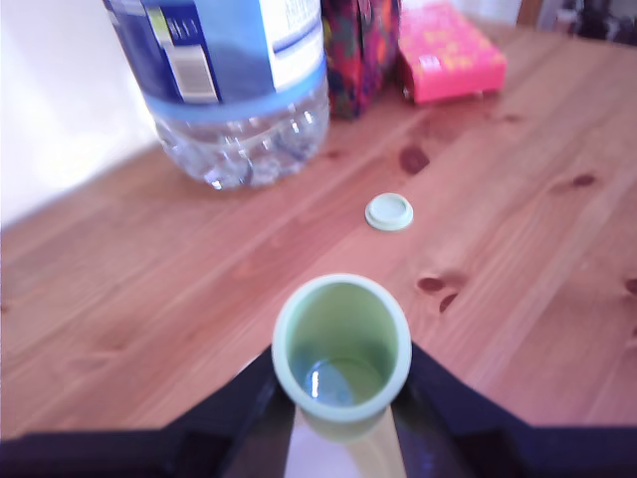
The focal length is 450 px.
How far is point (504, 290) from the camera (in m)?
0.296
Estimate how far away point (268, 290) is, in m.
0.313
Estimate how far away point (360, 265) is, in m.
0.321
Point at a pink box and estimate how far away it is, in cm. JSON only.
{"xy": [450, 60], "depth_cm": 44.6}
